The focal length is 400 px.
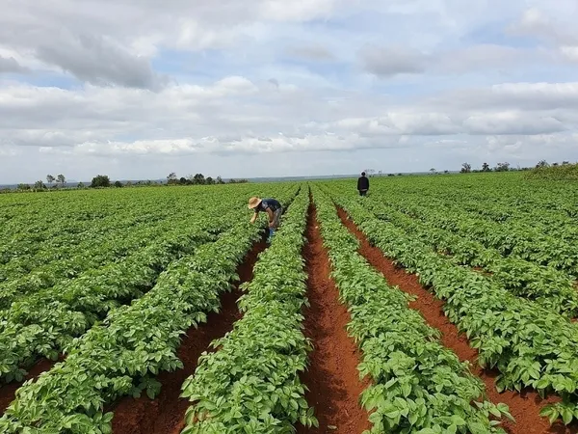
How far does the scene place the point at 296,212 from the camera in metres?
21.5

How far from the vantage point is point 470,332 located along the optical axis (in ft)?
20.4

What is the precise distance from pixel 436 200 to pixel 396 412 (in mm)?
25882

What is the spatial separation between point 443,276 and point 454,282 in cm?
39

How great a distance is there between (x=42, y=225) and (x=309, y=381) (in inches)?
767

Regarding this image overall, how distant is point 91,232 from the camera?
17703 mm

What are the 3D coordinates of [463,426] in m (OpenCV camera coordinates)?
(1.60, 1.92, 3.63)

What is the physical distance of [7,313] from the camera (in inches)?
273

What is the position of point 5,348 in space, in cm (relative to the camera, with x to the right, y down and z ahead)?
(-414, 192, 578)

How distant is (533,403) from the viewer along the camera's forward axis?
5.16 m

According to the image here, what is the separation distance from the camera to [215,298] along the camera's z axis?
812 centimetres

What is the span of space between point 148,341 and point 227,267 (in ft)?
15.1

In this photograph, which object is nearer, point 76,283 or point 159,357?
point 159,357

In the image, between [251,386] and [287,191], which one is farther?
[287,191]

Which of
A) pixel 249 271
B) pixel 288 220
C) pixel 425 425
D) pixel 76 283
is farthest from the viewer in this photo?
pixel 288 220

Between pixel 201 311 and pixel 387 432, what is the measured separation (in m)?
4.51

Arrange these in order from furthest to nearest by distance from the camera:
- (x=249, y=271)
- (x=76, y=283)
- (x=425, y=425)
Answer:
1. (x=249, y=271)
2. (x=76, y=283)
3. (x=425, y=425)

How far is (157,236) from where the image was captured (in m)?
16.0

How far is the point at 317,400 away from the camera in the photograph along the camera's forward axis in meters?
5.86

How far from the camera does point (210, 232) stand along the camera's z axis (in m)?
16.9

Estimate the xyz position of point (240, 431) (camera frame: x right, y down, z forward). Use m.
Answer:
(-0.45, 2.00, 3.70)

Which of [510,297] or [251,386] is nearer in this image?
[251,386]

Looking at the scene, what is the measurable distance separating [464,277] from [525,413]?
3.14 m
